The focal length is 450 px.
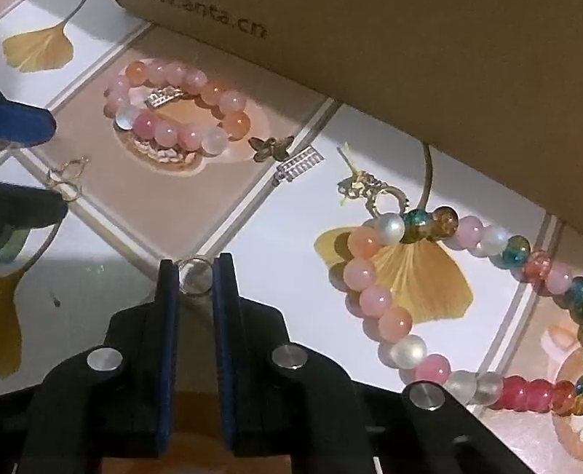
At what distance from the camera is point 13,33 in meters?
0.190

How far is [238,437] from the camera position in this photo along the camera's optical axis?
0.073 metres

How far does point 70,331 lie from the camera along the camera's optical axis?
128 mm

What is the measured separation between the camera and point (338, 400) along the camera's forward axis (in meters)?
0.075

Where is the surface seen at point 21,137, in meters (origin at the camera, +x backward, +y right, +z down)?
(-0.149, -0.105, -0.037)

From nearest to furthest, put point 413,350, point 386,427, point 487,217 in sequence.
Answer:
1. point 386,427
2. point 413,350
3. point 487,217

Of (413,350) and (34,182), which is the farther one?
(34,182)

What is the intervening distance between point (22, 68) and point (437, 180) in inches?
7.66

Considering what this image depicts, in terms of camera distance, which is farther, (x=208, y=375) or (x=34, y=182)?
(x=34, y=182)

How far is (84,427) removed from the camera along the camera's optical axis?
6.3cm

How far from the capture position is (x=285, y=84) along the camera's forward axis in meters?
0.171

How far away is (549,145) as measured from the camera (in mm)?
123

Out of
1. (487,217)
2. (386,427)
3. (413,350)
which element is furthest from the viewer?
(487,217)

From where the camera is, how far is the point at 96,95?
0.170 meters

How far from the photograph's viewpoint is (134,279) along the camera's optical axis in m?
0.137

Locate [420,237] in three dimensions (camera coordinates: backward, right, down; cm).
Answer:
(-13.9, 4.1, 0.1)

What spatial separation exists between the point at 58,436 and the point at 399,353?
9.2 centimetres

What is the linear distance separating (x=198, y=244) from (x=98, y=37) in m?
0.124

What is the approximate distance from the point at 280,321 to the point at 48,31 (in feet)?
0.642

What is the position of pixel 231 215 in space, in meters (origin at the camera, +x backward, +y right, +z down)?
(-0.147, -0.020, -0.007)

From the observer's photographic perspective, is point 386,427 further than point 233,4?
No

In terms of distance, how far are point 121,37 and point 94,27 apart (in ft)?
0.068

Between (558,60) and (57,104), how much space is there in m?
0.189
